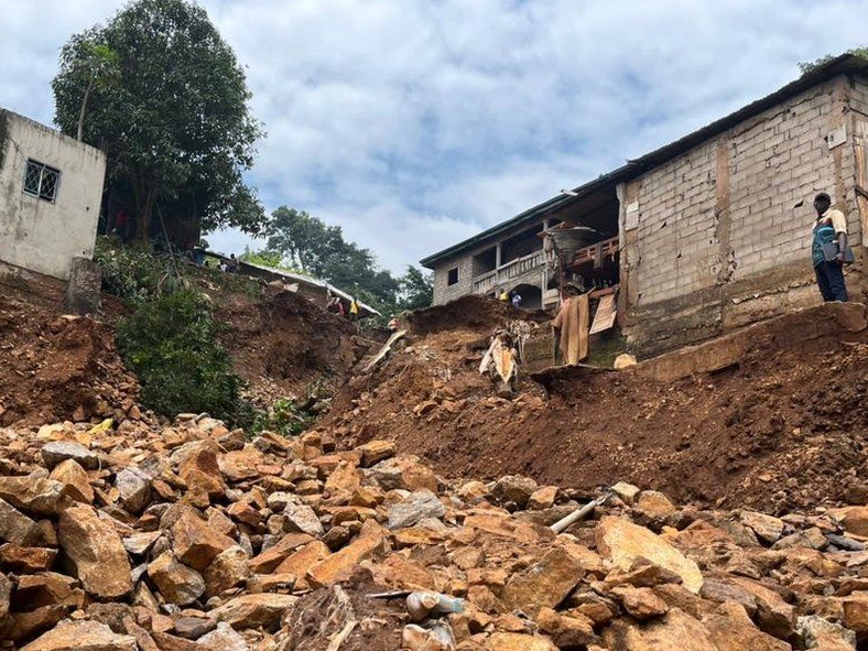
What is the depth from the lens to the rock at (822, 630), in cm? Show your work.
Edges: (797, 631), (854, 633)
Real span across the view ≈ 27.8 cm
Span in pixels = √((854 − 797)² + (633 − 631)²) = 57 px
Focal length ≈ 750 px
Depth = focal length × real span / span in pixels = 750 × 27.8 / 57 = 365.8 cm
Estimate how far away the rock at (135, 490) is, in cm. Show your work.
Edges: (133, 466), (133, 514)
Real span across the view ≈ 33.1 cm
Span in pixels = 514 − 466 = 48 px
Depth = focal length × real span / span in pixels = 750 × 33.1 / 48 = 517.2 cm
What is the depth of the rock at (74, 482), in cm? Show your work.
Edges: (56, 465), (94, 499)
Real span across the view ≈ 33.4 cm
Span in pixels = √((94 − 56)² + (499 − 465)²) = 51 px
Depth = focal length × real span / span in pixels = 750 × 33.4 / 51 = 491.2 cm
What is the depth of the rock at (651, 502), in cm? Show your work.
Edges: (638, 495), (675, 511)
Real span across the view ≈ 34.6 cm
Span in pixels = √((675 − 638)² + (511 − 495)²) = 40 px
Depth = focal length × real span / span in pixels = 750 × 34.6 / 40 = 648.8 cm
